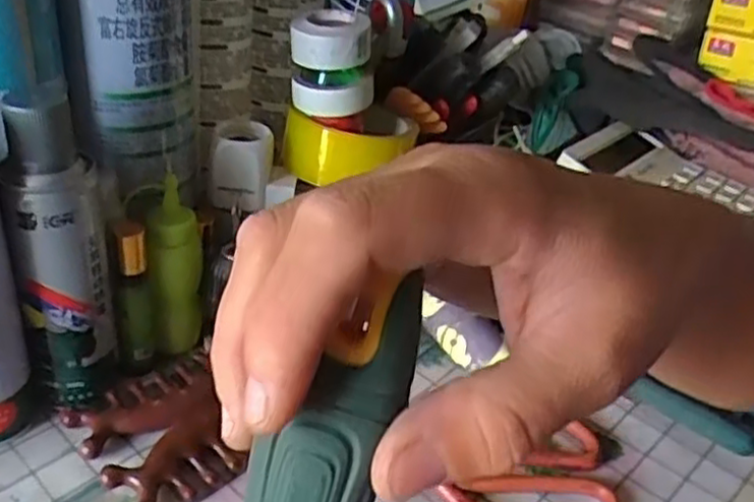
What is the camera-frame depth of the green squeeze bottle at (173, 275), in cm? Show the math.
Edges: (170, 172), (180, 354)
True size parallel to the image plane ≈ 11.4 cm
Size in pixels = √((180 - 170)² + (354 - 172)²) = 182 px
Focal length ≈ 740 px
Distance from the camera = focal length × true size / size in pixels = 740 × 11.4 / 182 = 46.4 cm
